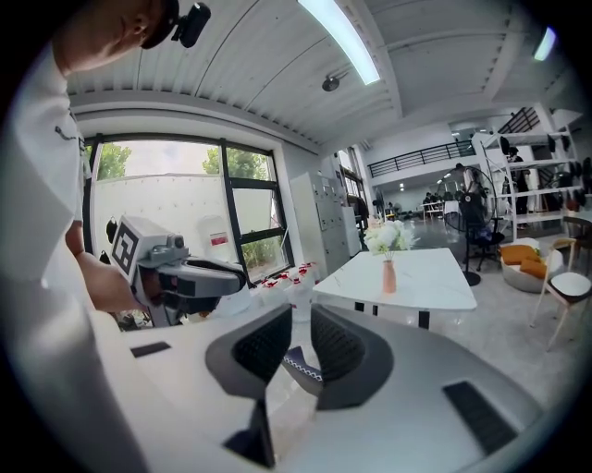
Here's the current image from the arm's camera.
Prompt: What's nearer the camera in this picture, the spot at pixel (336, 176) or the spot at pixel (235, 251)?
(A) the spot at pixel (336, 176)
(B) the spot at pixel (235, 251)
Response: B

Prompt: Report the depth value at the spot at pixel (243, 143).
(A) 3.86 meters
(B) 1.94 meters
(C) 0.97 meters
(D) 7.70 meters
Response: B

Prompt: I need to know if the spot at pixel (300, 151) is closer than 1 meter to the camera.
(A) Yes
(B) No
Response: B

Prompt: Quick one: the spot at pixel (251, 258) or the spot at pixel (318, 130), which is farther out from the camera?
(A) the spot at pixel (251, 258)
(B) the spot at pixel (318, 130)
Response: B

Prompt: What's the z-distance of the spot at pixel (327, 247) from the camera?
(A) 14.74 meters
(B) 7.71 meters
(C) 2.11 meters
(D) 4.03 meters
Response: C

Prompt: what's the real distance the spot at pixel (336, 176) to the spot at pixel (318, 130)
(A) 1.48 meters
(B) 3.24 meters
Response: A

